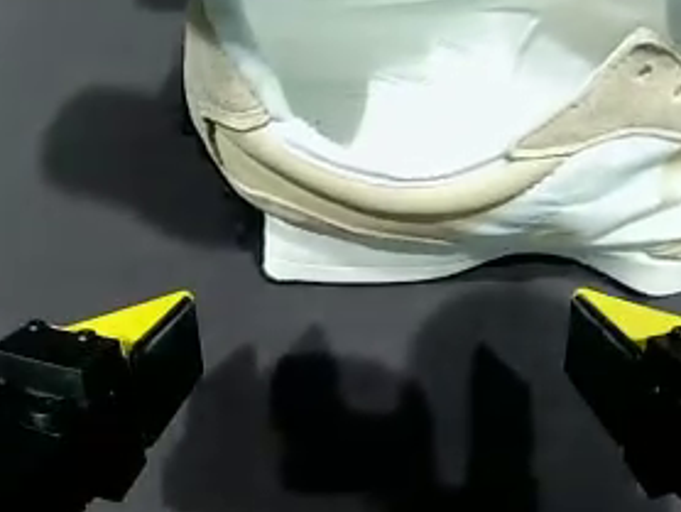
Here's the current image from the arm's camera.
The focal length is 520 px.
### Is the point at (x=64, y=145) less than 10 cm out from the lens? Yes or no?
No

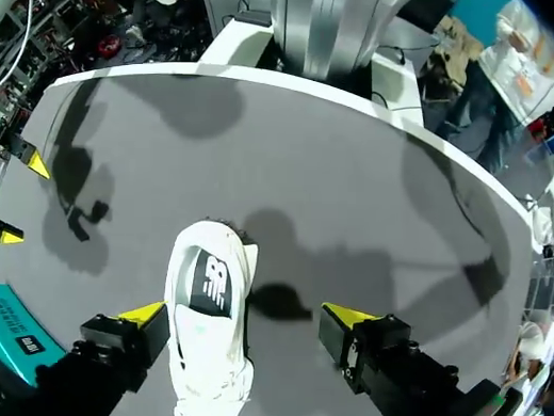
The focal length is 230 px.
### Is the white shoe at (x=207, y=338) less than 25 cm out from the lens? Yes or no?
Yes

